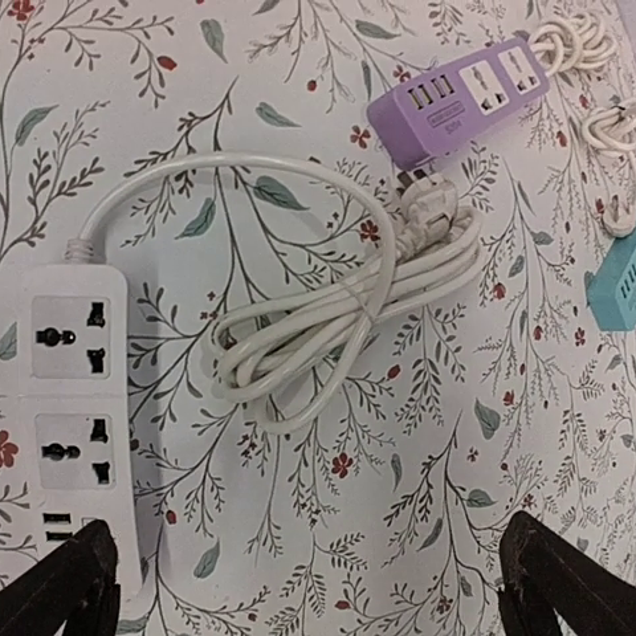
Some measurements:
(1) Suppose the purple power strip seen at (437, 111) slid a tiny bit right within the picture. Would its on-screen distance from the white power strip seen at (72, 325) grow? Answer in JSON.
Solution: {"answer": "yes"}
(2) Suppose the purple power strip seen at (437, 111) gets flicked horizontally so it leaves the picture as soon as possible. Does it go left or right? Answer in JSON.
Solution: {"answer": "right"}
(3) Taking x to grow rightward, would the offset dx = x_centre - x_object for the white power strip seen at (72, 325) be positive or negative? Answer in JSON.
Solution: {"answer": "positive"}
